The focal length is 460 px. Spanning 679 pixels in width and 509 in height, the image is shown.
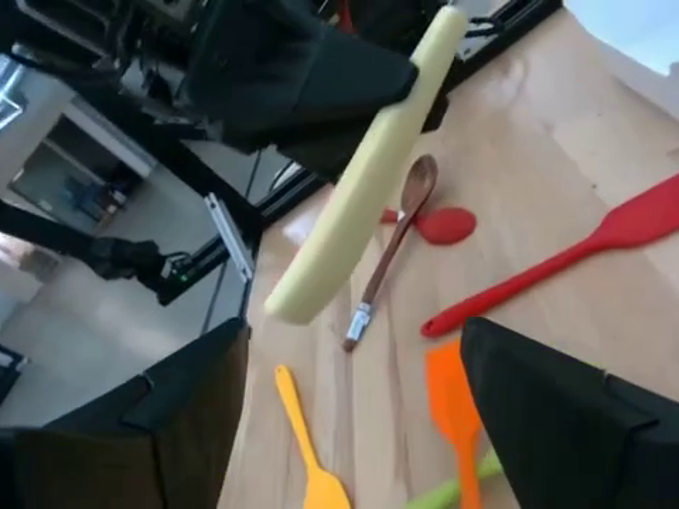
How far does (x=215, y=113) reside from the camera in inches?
6.62

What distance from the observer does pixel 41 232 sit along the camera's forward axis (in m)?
0.705

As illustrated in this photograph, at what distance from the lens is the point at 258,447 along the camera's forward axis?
429 millimetres

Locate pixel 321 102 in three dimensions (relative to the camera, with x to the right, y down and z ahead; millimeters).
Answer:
(-6, -50, 150)

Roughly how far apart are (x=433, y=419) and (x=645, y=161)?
0.779 ft

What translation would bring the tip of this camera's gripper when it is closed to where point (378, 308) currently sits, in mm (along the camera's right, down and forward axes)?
(33, 32, 328)

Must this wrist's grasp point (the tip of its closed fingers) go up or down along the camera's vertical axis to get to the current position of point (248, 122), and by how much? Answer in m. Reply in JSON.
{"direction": "up", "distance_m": 0.068}

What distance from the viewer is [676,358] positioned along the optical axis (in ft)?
0.820

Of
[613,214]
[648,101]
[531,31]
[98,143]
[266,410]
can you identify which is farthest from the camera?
[98,143]

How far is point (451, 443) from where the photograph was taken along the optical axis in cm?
30.2

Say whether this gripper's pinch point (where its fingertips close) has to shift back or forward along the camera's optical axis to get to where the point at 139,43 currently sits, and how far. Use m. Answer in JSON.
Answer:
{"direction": "forward", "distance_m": 0.057}

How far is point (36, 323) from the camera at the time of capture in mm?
4407

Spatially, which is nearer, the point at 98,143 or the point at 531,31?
the point at 531,31

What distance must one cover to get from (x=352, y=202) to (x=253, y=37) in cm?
7.5

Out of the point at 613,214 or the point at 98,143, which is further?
the point at 98,143

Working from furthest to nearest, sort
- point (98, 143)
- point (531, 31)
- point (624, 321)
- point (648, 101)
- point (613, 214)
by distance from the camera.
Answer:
1. point (98, 143)
2. point (531, 31)
3. point (648, 101)
4. point (613, 214)
5. point (624, 321)

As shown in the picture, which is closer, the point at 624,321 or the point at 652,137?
the point at 624,321

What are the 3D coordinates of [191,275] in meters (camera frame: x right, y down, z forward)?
(-0.277, 0.038, 0.843)

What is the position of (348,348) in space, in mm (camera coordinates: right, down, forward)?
(8, 87, 425)

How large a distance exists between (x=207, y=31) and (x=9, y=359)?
5.057 metres

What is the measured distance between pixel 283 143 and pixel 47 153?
5295 mm

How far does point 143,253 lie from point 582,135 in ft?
2.279

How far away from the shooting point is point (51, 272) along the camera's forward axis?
4.539 meters

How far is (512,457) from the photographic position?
3.41 inches

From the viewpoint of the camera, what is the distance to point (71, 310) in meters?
4.409

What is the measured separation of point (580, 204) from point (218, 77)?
296 mm

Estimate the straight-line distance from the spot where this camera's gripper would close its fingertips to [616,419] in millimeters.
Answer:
58
